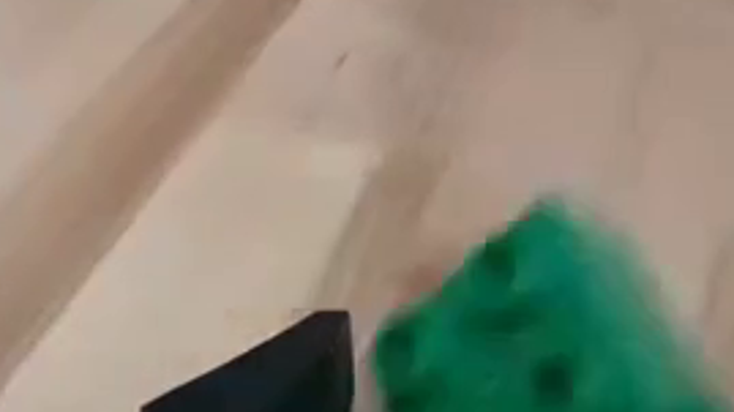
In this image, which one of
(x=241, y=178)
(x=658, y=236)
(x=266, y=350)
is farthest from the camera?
(x=241, y=178)

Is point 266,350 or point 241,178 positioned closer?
point 266,350

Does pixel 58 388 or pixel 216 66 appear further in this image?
pixel 216 66

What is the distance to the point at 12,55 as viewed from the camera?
0.621ft

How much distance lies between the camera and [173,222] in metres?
0.15

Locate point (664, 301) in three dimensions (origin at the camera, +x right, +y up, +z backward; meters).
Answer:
(0.044, -0.014, -0.124)

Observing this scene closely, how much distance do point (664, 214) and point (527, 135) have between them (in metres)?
0.03

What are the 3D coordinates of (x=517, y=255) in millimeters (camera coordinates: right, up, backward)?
(17, -5, -95)

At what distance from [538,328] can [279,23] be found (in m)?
0.11

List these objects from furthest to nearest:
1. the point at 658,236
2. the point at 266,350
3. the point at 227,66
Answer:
the point at 227,66
the point at 658,236
the point at 266,350

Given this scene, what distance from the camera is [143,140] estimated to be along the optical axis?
165 mm

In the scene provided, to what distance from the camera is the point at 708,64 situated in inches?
6.17

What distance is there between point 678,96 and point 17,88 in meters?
0.13

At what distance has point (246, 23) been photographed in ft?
0.61

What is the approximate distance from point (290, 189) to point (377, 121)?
0.02 meters

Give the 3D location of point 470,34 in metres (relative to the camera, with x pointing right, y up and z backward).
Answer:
(0.021, 0.034, -0.172)

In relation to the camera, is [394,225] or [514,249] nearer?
[514,249]

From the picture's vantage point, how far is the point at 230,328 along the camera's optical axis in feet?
0.44

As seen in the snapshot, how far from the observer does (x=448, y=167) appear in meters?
0.15

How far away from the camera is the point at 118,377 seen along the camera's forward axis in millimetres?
132

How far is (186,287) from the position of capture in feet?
0.46

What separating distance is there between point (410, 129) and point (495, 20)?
0.04m

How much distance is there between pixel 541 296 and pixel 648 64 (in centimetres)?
8.5
